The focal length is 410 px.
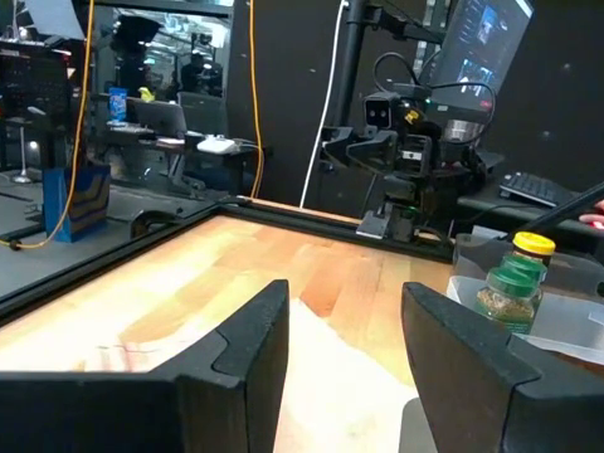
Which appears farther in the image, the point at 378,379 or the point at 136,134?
the point at 136,134

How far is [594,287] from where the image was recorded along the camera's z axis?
0.570 m

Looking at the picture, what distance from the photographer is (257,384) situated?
2.68 inches

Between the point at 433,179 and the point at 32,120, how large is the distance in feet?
8.215

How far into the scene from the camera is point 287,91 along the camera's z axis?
3.039 m

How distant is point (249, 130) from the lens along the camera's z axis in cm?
327.4

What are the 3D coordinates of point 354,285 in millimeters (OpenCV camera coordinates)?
(76, 86, 600)

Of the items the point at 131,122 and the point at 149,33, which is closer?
the point at 131,122

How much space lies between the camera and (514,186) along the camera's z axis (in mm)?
1065

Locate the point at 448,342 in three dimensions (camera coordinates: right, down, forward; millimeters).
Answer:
(28, 22, 77)

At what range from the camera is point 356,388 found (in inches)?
14.62

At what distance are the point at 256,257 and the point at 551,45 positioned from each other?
9.824 ft

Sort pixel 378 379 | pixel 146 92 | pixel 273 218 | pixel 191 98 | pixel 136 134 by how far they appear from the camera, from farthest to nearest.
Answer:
pixel 191 98 → pixel 146 92 → pixel 136 134 → pixel 273 218 → pixel 378 379

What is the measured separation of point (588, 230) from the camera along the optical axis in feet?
2.914

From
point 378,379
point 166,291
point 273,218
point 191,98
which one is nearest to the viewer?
point 378,379

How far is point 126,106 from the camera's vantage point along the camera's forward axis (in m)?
2.856

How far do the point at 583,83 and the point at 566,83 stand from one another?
0.098m

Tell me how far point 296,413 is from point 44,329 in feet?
0.862

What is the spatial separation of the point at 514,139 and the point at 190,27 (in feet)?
9.082

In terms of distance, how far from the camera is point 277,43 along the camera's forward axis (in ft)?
9.766

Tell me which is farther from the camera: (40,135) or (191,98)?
(191,98)

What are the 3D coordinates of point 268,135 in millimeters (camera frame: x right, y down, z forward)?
(-260, -704, 3161)

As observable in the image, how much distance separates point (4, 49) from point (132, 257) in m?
2.456
